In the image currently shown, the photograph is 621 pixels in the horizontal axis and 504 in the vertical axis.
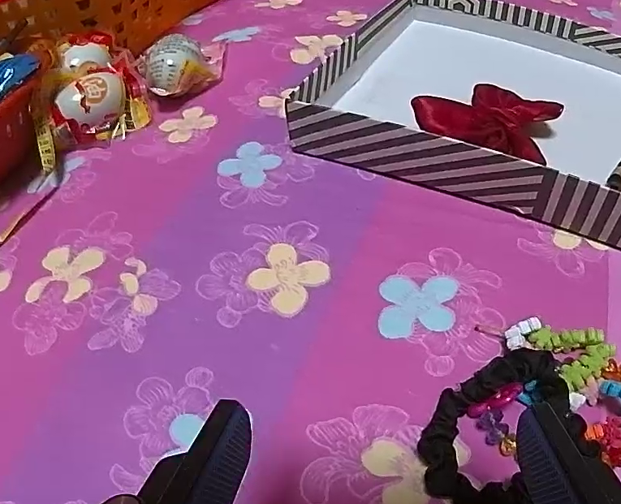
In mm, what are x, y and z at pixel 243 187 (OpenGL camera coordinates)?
(-39, 37, -282)

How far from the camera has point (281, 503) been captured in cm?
16.5

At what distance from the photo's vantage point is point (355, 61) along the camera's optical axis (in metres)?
0.337

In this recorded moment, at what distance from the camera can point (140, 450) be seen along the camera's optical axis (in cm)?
18.3

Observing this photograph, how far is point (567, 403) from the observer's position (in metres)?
0.161

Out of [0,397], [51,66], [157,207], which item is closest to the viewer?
[0,397]

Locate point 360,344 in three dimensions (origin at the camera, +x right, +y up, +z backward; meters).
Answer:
(0.021, -0.039, -0.208)

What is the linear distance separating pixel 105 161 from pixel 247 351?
0.184 m

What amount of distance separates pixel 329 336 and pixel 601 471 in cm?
14.3

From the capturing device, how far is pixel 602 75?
1.149 ft

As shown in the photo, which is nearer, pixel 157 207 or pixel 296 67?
pixel 157 207

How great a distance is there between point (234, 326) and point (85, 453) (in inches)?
3.43

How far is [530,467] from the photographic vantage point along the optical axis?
3.82 inches

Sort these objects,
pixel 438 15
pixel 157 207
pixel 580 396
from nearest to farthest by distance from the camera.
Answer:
pixel 580 396
pixel 157 207
pixel 438 15

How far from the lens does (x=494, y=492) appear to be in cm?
15.1

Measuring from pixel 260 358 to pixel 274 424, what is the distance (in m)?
0.031

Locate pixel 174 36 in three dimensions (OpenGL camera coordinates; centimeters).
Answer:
(-10.4, 15.9, -33.9)

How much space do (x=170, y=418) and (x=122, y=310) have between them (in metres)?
0.065

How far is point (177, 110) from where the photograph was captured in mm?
347

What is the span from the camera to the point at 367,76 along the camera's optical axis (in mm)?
351

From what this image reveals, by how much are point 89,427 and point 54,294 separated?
8.4 cm

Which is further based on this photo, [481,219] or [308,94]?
[308,94]
